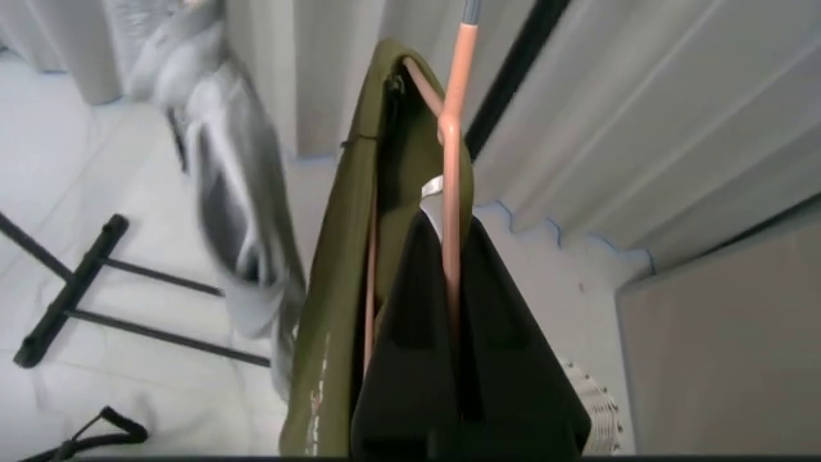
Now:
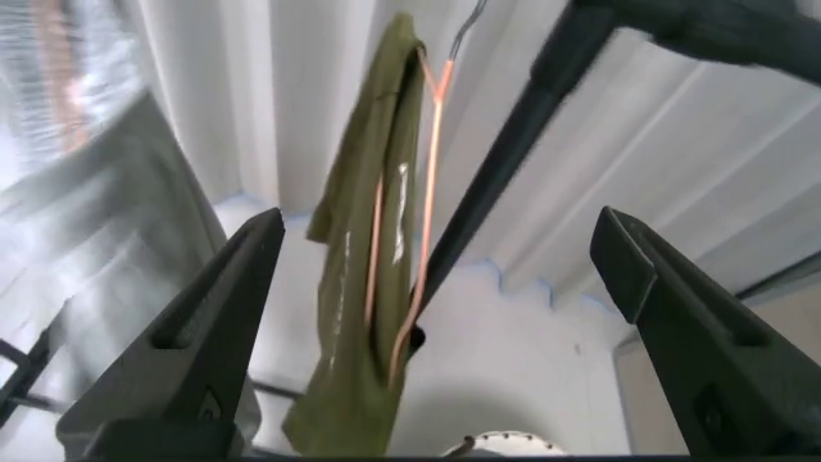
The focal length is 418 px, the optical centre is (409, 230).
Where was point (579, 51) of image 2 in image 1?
moved
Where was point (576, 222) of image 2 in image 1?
[585, 163]
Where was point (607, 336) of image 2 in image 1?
[610, 277]
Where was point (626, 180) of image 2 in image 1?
[636, 120]
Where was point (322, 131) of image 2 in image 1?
[341, 69]
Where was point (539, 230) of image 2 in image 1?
[549, 172]
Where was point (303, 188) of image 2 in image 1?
[321, 128]
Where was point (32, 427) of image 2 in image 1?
[84, 339]
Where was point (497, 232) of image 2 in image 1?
[508, 175]
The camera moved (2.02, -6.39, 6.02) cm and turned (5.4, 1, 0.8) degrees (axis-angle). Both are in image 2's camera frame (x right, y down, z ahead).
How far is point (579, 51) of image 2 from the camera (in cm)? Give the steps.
Same point in image 1: it moved, so can't triangulate
Depth ≈ 19.6 cm
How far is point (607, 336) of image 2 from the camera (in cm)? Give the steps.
Same point in image 1: (610, 277)
Lens distortion: small
Without the rotation = (610, 277) rotated by (-5.4, -1, -0.8) degrees = (605, 314)
Parallax in y = 314 - 336 = -22 px
Pixels from centre = 314 - 230 = 84 px
Depth = (focal length * move down - pixels from centre * move ahead) / parallax = (418 * (-6.39) - 84 * 6.02) / (-22) = (-2671.02 - 505.68) / (-22) = -3176.7 / (-22) = 144.4 cm
